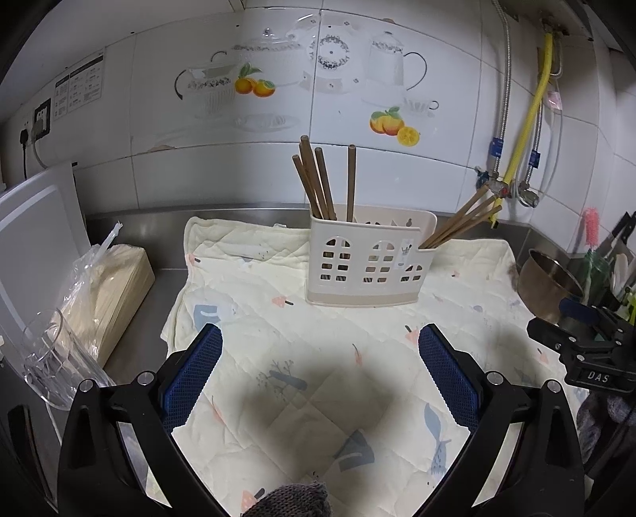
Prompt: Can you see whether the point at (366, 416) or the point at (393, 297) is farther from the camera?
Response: point at (393, 297)

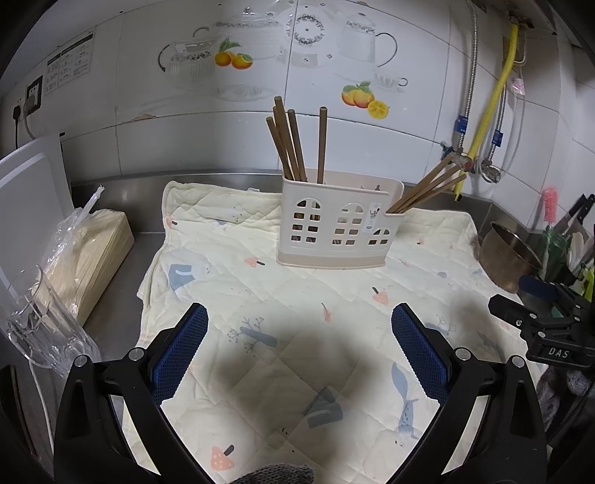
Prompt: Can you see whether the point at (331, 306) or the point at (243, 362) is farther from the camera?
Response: point at (331, 306)

